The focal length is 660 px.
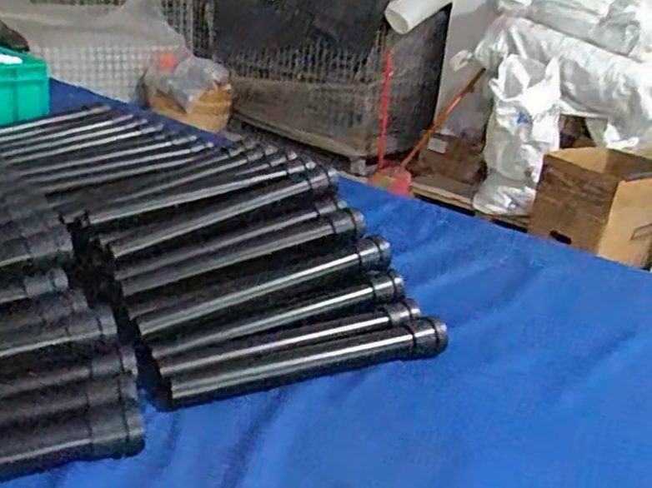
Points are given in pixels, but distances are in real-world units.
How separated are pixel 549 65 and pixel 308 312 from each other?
2.103 meters

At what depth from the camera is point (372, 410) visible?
0.517 metres

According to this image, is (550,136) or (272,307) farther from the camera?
(550,136)

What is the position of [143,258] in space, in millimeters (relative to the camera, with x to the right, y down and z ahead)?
(-168, 13, 608)

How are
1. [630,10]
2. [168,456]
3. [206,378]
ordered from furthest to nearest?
[630,10] > [206,378] > [168,456]

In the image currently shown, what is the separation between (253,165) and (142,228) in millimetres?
158

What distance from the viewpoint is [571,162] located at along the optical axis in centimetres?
213.8

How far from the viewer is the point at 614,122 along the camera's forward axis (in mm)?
2585

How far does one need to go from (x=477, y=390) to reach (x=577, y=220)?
68.33 inches

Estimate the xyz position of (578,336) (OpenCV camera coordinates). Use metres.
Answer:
(0.250, 0.092, 0.656)

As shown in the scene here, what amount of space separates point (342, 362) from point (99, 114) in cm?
58.4

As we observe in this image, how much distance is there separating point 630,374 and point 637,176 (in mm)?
1571

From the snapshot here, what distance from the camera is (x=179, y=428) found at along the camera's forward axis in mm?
477

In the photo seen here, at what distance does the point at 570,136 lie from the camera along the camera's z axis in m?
2.749

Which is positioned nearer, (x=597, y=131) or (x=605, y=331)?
(x=605, y=331)

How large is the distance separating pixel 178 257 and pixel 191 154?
0.778 ft

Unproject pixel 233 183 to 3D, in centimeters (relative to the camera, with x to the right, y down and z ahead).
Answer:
(-9.9, -6.4, 70.2)

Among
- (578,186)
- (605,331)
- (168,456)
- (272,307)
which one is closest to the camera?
(168,456)

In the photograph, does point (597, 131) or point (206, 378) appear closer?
point (206, 378)

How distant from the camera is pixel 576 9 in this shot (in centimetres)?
258.8

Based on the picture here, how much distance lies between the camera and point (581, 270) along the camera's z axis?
809 millimetres

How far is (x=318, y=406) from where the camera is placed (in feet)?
1.686

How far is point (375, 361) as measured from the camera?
1.857 feet
